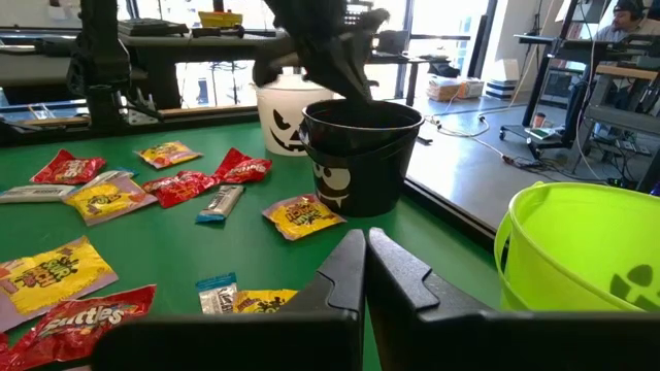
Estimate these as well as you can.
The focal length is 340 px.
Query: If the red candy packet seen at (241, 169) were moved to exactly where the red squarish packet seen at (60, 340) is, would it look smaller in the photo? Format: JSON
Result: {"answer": "no"}
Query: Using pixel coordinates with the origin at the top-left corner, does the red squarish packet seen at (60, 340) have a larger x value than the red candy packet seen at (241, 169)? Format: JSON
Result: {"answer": "no"}
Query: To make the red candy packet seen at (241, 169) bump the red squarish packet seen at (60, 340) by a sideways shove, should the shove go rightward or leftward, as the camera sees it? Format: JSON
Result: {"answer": "leftward"}
